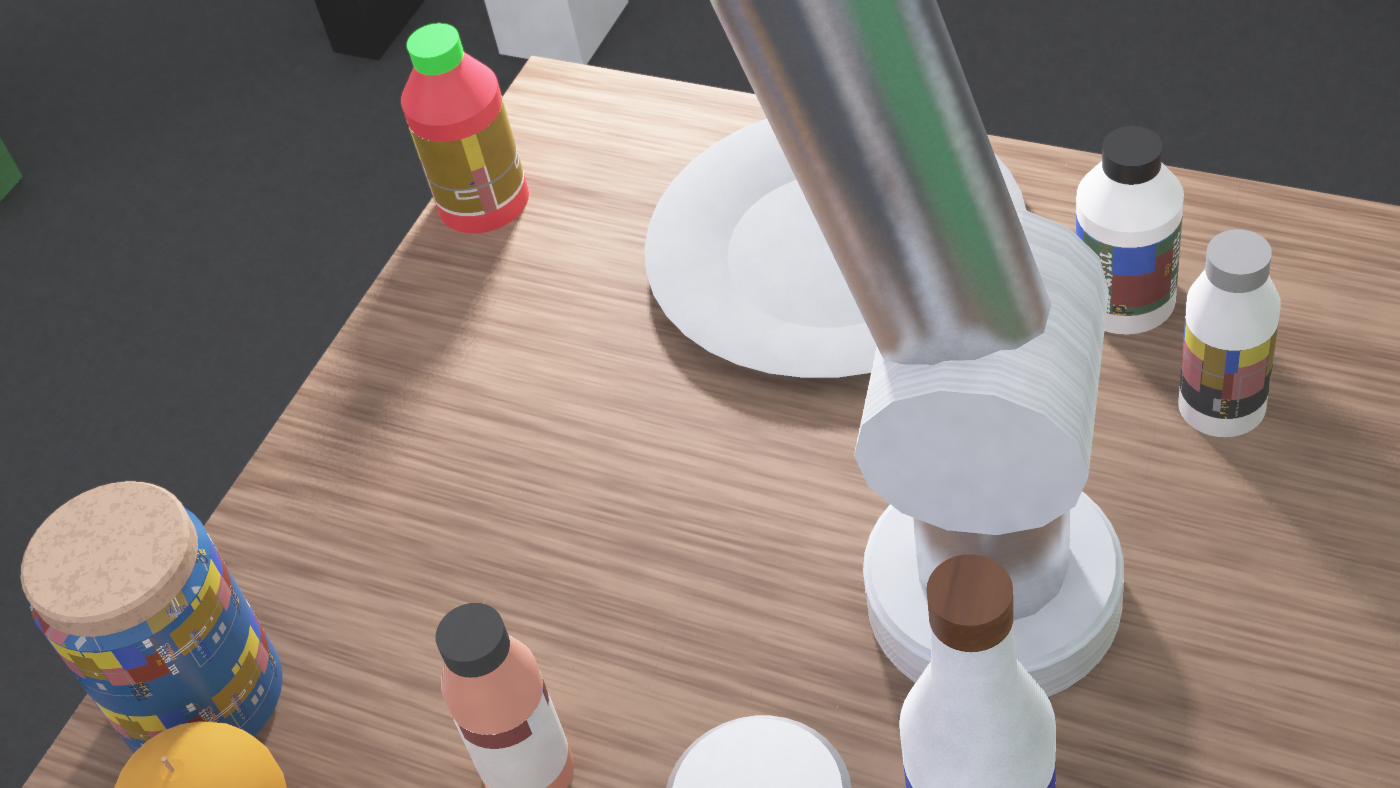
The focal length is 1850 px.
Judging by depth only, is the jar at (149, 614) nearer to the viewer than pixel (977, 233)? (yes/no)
no

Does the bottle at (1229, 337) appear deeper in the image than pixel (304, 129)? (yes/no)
no

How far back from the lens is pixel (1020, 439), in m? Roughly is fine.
It's 0.73 metres away.

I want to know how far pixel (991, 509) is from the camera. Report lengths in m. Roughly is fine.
Roughly 0.77 metres.

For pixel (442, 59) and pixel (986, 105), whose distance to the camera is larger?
Pixel (986, 105) is further.

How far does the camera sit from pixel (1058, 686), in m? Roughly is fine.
Pixel (1058, 686) sits about 0.87 metres away.

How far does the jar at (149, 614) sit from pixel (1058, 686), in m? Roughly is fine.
Roughly 0.42 metres in a straight line.

